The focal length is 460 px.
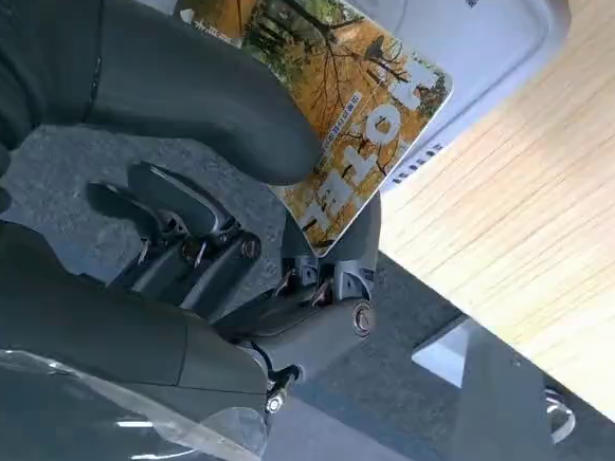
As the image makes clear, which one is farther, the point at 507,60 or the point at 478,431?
the point at 478,431

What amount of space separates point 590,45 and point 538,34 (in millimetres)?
43

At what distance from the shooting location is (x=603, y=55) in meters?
0.155

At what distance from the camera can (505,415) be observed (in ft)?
3.417

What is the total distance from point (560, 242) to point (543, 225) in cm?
1.3

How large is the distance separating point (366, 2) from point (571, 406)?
5.447 ft

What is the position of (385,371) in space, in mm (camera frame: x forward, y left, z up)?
(1446, -249, -447)

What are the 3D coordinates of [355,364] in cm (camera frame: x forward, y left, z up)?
(144.5, -15.1, -42.3)

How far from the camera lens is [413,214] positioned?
0.198 meters

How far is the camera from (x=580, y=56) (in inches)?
6.14

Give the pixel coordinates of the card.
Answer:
[350,103]

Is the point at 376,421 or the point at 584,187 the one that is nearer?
the point at 584,187

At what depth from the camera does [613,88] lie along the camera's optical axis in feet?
0.527

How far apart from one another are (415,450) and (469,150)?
5.855 ft

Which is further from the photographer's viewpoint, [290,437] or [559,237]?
[290,437]

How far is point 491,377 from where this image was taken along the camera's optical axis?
3.616ft

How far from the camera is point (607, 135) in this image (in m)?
0.170

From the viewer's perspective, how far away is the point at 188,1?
0.436 ft
